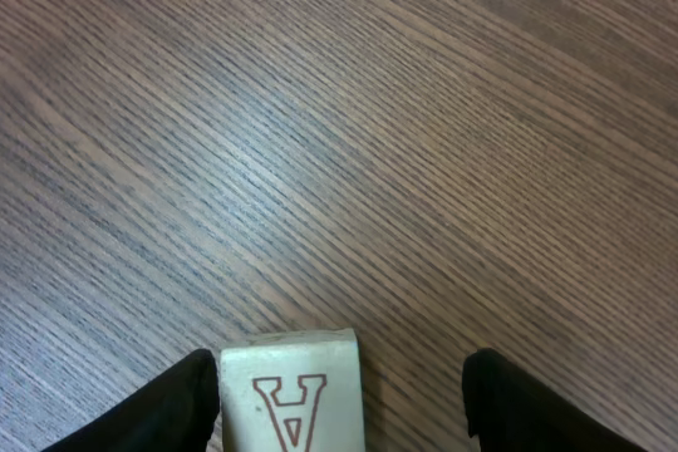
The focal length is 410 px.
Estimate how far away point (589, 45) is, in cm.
13.2
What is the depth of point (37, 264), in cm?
12.1
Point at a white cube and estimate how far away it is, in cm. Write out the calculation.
Pixel: (289, 383)
Endpoints: (221, 398), (361, 390)
Span in pixels = √((361 - 221)² + (398 - 390)²) = 140 px
Physical span ≈ 3.1 cm
Distance = focal length × physical span / span in pixels = 410 × 3.1 / 140 = 9.1 cm
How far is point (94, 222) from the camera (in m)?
0.123
